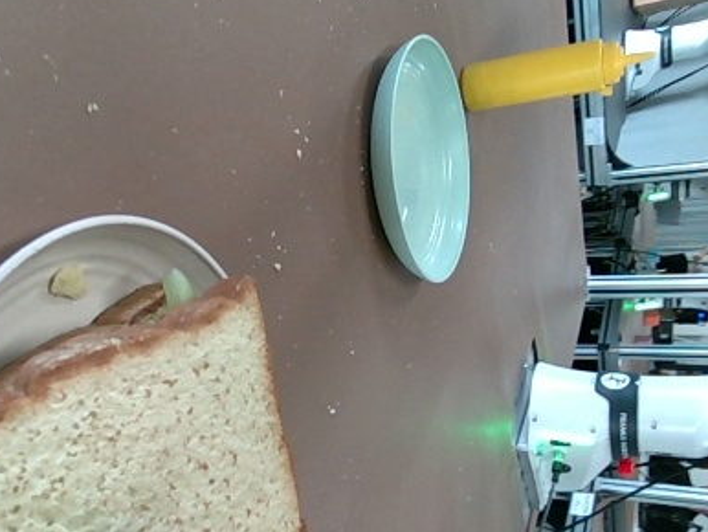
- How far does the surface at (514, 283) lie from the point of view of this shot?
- about 1001 millimetres
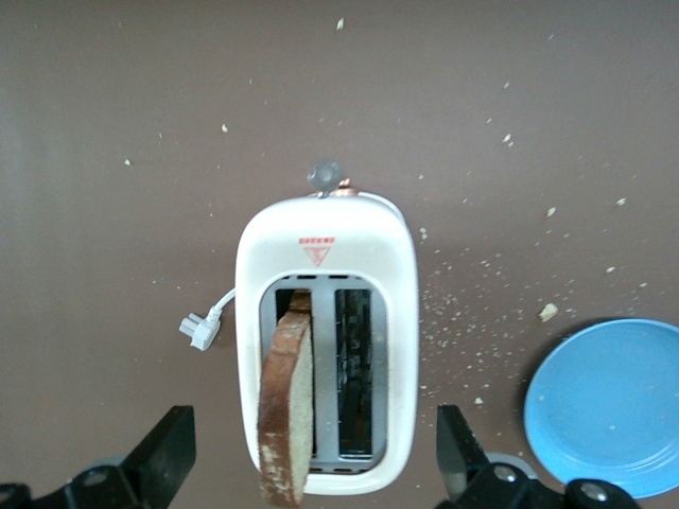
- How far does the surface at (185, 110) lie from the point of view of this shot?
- about 430 millimetres
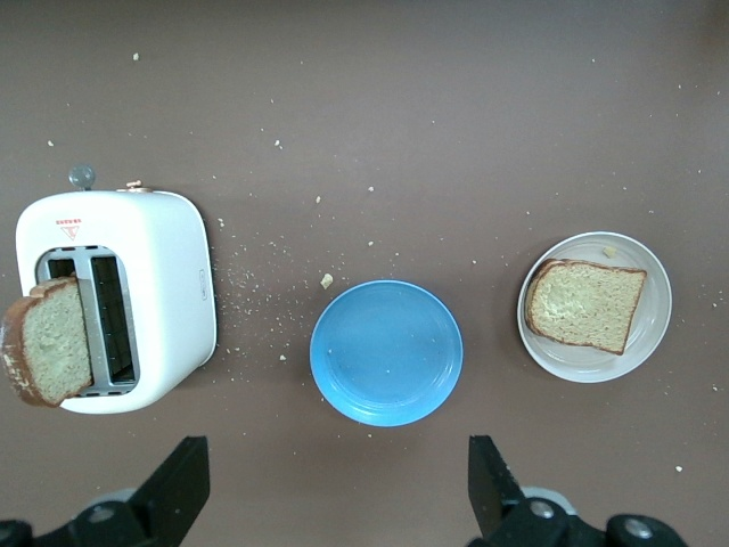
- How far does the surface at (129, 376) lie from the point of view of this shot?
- about 444 millimetres
